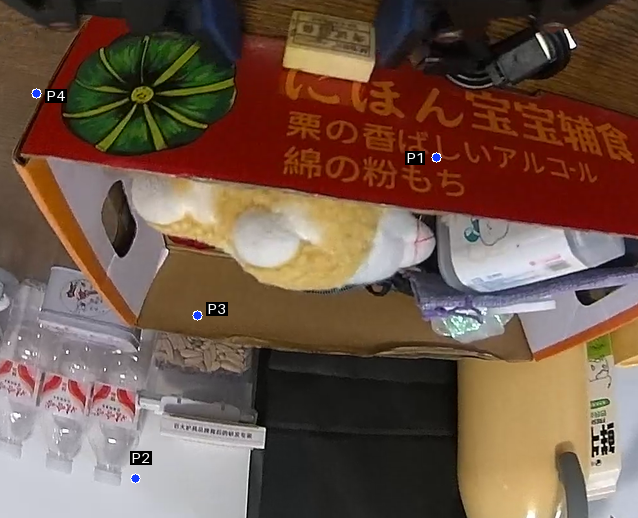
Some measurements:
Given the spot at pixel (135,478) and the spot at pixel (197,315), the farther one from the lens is the spot at pixel (135,478).
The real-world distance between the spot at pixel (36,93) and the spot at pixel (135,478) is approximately 48.5 cm.
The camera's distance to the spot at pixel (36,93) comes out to 20.2 cm.
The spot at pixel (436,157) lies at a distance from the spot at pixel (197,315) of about 24.1 cm.
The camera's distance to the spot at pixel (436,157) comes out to 15.2 cm.
